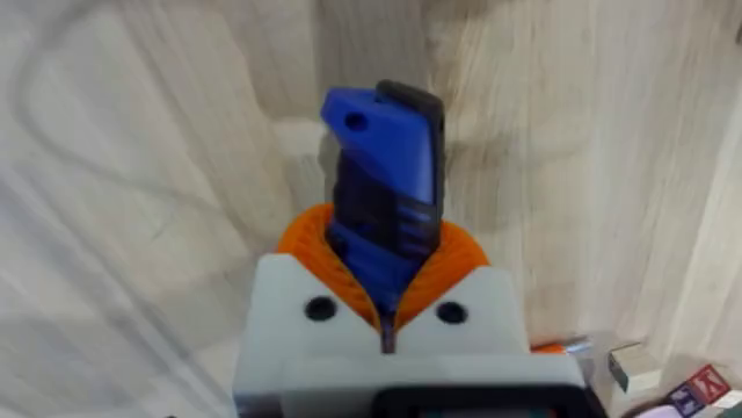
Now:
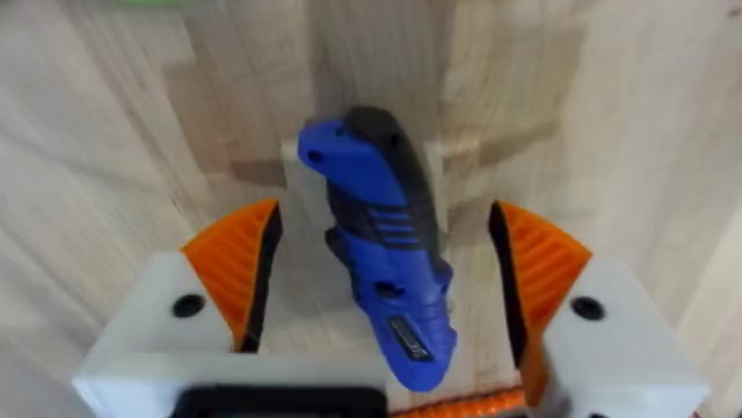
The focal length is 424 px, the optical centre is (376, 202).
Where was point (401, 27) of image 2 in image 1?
out of view
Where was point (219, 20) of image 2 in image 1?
out of view
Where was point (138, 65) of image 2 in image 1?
[156, 16]
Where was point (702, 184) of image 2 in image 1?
[686, 114]
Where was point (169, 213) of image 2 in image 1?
[187, 164]
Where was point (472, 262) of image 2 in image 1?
[474, 208]
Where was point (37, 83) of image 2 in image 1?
[68, 37]
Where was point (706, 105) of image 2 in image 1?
[679, 31]
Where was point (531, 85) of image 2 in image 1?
[512, 18]
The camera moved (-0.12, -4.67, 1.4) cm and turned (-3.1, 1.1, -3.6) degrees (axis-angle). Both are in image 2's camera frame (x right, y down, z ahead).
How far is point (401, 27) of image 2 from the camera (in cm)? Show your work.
Same point in image 1: out of view, so can't triangulate
Depth ≈ 17.8 cm
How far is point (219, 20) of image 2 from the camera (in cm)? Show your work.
Same point in image 1: out of view, so can't triangulate
Depth ≈ 16.8 cm
